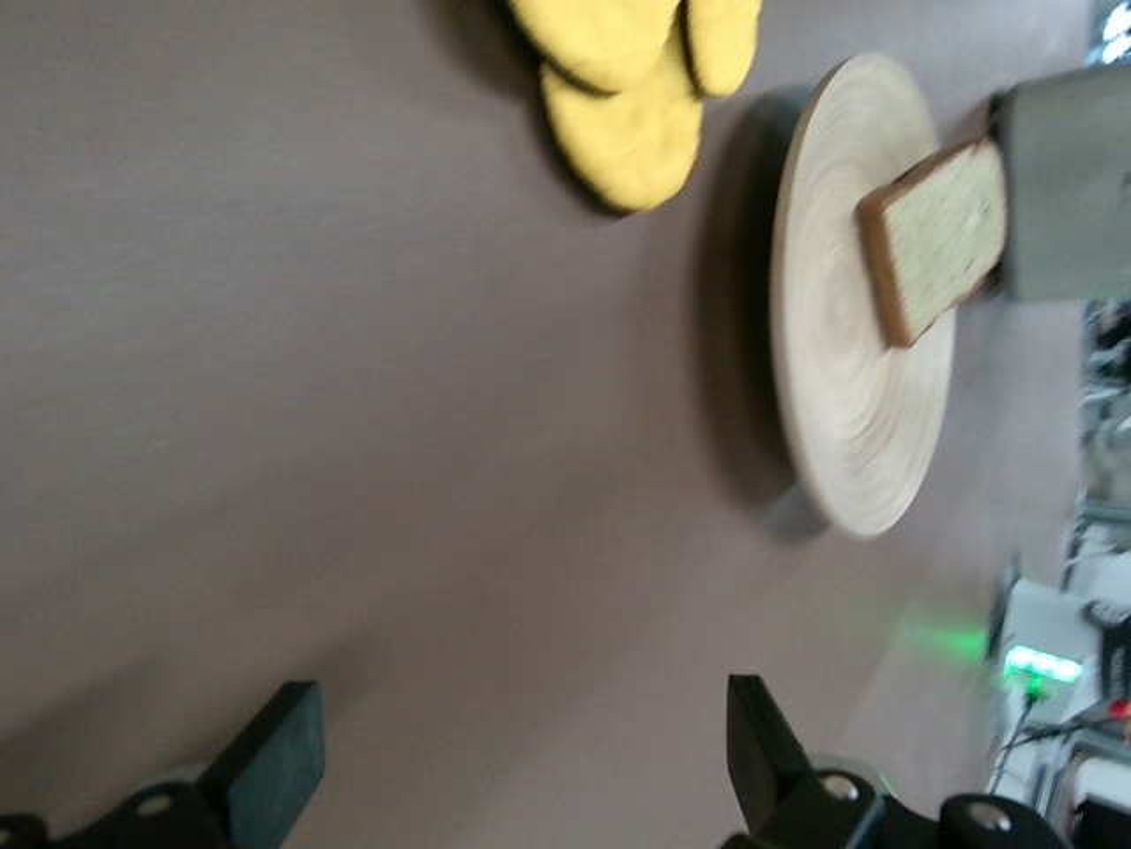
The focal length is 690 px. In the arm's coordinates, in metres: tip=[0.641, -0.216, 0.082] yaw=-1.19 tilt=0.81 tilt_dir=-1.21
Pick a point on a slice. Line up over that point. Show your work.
Slice: at (732, 48)
Where the gripper would land: (364, 614)
Error right in the image ~ 0.172 m
Error up in the image ~ 0.212 m
Image right, in the arm's axes = (cos(yaw), sin(yaw)) = (cos(-1.19), sin(-1.19)) = (0.372, -0.928)
Image up, in the arm's axes = (-sin(yaw), cos(yaw)) = (0.928, 0.372)
Move = error right * image right + error up * image up = 0.172 * (0.372, -0.928) + 0.212 * (0.928, 0.372) = (0.261, -0.081) m
Target = tip + move = (0.641, -0.216) + (0.261, -0.081) = (0.902, -0.297) m
Distance to move = sqrt(0.261**2 + (-0.081)**2) = 0.273 m
Lined up to begin with (within 0.02 m)? 0.273 >= 0.02, so no
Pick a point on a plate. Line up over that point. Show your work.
Plate: at (861, 402)
Where the gripper would land: (364, 614)
Error right in the image ~ 0.356 m
Error up in the image ~ 0.046 m
Image right, in the arm's axes = (cos(yaw), sin(yaw)) = (cos(-1.19), sin(-1.19)) = (0.372, -0.928)
Image up, in the arm's axes = (-sin(yaw), cos(yaw)) = (0.928, 0.372)
Move = error right * image right + error up * image up = 0.356 * (0.372, -0.928) + 0.046 * (0.928, 0.372) = (0.175, -0.313) m
Target = tip + move = (0.641, -0.216) + (0.175, -0.313) = (0.816, -0.529) m
Distance to move = sqrt(0.175**2 + (-0.313)**2) = 0.359 m
Lined up to begin with (within 0.02 m)? 0.359 >= 0.02, so no
